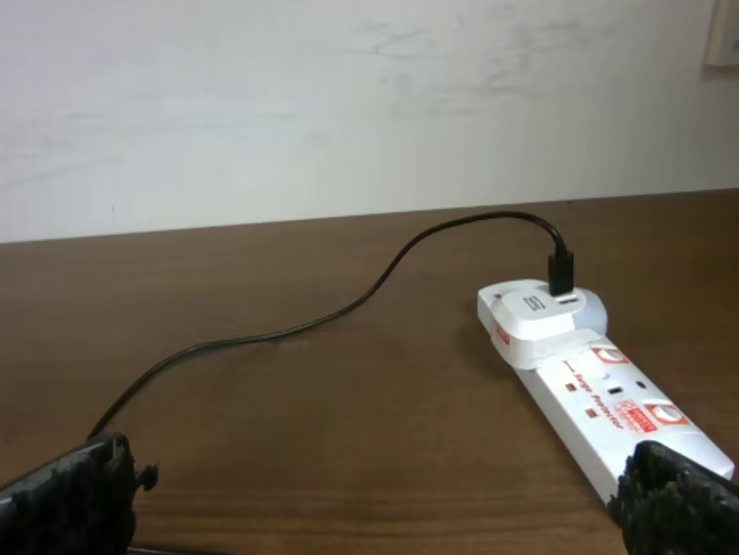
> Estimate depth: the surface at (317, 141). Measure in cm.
In camera coordinates, the surface at (317, 141) has a depth of 58.4 centimeters.
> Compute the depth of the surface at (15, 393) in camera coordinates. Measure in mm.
The range from the camera to the surface at (15, 393) is 400 millimeters.
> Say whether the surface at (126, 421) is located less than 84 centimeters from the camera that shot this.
Yes.
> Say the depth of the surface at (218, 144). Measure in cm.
The surface at (218, 144) sits 59.1 centimeters from the camera.
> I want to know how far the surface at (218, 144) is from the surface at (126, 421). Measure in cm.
The distance separating the surface at (218, 144) and the surface at (126, 421) is roughly 34.1 centimeters.
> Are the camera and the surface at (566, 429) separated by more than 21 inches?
No.
